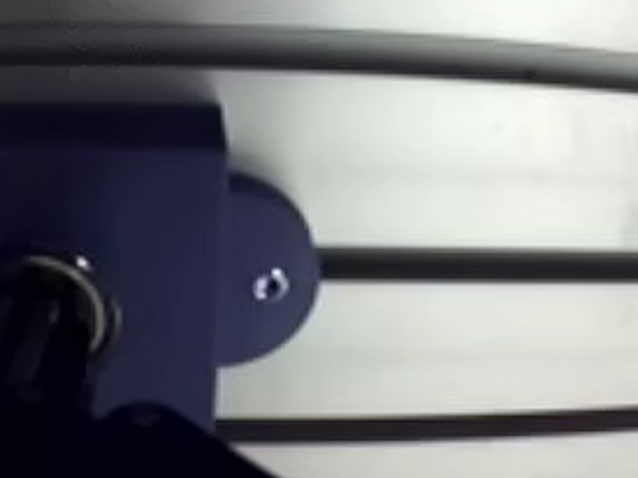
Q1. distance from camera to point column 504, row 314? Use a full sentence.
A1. Seen from the camera, point column 504, row 314 lies at a depth of 21.9 cm.

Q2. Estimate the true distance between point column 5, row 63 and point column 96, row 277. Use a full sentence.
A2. A straight line from point column 5, row 63 to point column 96, row 277 would be 4.8 cm long.

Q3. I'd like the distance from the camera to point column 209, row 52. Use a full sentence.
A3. From the viewpoint of this photo, point column 209, row 52 is 18.1 cm away.

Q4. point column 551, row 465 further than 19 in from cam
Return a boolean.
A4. false

